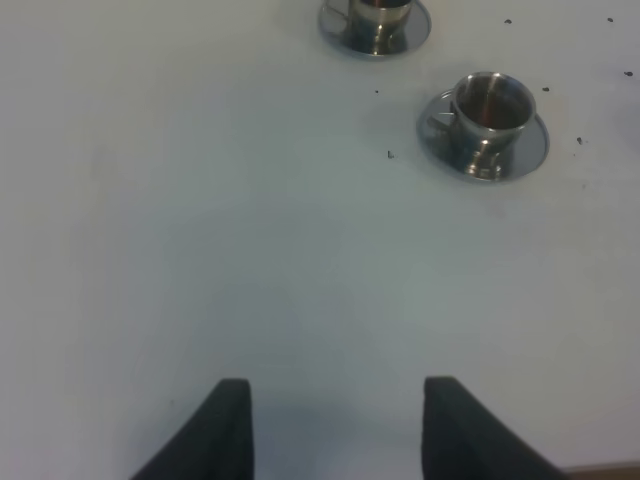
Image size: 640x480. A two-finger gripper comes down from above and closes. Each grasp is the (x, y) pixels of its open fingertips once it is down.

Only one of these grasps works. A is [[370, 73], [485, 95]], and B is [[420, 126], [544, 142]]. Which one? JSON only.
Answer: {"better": "B", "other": "finger_hits_object"}

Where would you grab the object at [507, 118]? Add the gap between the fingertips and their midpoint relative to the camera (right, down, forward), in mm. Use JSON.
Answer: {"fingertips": [[441, 161], [455, 80]], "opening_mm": 82, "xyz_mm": [90, -91, 445]}

